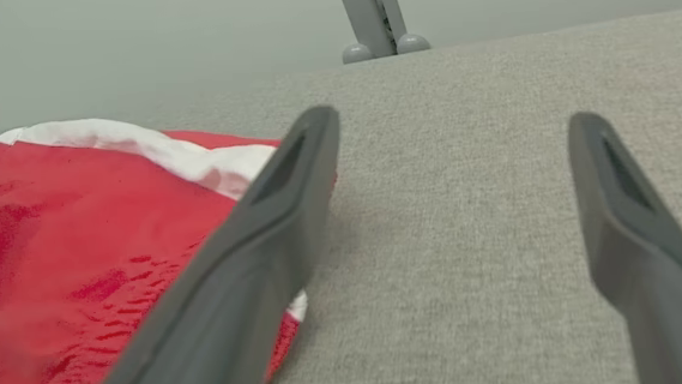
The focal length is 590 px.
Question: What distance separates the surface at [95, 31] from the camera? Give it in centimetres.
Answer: Around 77.3 cm

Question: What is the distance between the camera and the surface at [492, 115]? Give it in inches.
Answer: Around 11.5 in

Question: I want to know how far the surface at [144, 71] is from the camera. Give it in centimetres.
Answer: Around 79.5 cm

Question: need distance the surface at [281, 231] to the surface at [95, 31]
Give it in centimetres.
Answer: Around 77.6 cm

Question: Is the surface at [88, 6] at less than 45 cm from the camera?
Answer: No

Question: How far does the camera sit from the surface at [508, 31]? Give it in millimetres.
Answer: Around 631 mm

